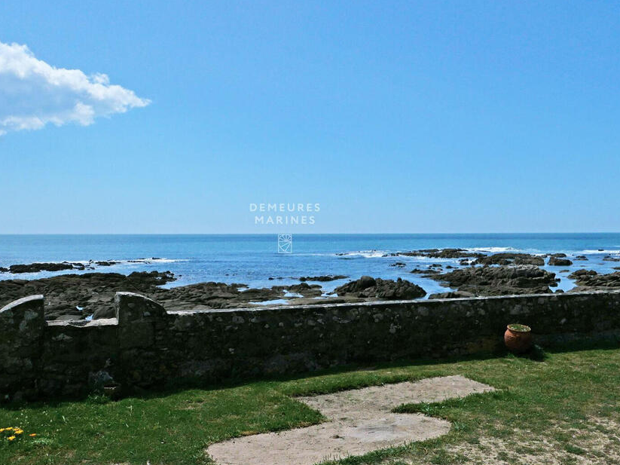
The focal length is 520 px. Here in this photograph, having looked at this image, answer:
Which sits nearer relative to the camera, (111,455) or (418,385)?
(111,455)

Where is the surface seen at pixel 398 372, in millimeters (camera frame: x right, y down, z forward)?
(1498, 2393, 8900)

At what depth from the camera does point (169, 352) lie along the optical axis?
326 inches

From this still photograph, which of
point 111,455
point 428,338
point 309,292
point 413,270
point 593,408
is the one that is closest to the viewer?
point 111,455

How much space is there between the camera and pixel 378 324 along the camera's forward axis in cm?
982

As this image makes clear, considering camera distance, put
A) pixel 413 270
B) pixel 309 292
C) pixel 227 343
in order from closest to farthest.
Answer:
pixel 227 343 → pixel 309 292 → pixel 413 270

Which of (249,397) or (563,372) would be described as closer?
(249,397)

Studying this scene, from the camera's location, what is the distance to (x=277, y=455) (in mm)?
5541

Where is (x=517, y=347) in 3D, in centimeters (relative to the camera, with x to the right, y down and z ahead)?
(401, 225, 1028)

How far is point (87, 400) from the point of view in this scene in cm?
741

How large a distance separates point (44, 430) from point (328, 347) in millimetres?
4812

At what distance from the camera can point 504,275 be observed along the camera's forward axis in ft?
138

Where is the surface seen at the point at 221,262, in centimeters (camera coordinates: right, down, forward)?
(-1334, 458, 7659)

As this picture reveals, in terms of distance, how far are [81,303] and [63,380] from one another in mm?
25602

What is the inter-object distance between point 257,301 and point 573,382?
2563cm

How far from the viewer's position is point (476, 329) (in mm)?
10576

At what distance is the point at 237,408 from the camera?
7.06 metres

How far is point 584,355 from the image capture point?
33.9ft

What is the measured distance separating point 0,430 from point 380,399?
4.93 m

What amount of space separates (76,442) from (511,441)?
192 inches

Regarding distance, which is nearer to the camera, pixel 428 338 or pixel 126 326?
pixel 126 326

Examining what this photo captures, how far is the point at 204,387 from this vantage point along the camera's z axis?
814cm

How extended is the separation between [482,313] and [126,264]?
7210 centimetres
